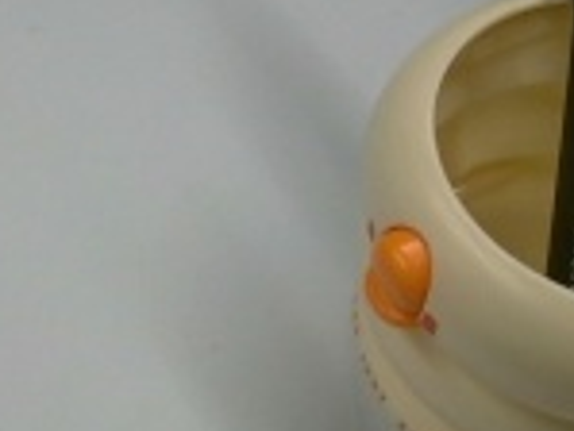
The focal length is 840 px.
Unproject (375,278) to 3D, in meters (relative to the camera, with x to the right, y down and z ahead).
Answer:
(0.018, 0.012, 0.165)

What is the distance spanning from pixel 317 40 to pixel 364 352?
13.9 centimetres

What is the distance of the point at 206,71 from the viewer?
1.005 ft

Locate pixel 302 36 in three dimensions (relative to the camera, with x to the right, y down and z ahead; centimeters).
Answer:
(0.6, -6.8, 31.4)

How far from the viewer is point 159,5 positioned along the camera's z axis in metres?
0.326

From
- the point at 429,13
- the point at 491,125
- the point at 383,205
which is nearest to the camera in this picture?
the point at 383,205

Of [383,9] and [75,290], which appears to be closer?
[75,290]

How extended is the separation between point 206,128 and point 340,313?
3.33 inches

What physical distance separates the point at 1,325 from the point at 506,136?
0.158m

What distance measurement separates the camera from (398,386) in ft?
0.680

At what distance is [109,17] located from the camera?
0.324 metres

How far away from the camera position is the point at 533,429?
17.1cm

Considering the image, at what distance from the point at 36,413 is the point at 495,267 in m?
0.148

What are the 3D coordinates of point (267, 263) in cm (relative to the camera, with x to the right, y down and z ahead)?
(-0.6, 1.5, 26.3)

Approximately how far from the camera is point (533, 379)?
15.2 centimetres

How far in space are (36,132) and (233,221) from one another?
0.263 ft

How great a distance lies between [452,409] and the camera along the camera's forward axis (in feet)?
0.595

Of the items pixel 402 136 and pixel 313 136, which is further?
pixel 313 136

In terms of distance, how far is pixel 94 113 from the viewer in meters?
0.298

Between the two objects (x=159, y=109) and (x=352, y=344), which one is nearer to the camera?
(x=352, y=344)

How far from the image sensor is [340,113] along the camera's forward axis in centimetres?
29.4

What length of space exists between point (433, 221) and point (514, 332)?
2.5 centimetres

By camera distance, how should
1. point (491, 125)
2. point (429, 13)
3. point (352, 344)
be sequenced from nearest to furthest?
point (491, 125), point (352, 344), point (429, 13)
